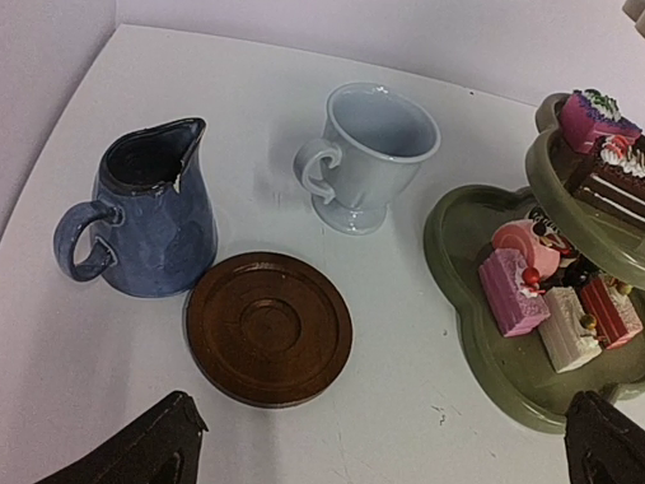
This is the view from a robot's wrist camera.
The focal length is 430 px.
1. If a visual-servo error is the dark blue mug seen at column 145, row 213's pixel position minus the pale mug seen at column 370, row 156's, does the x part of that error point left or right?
left
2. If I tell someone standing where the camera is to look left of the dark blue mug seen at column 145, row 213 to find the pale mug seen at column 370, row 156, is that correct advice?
no
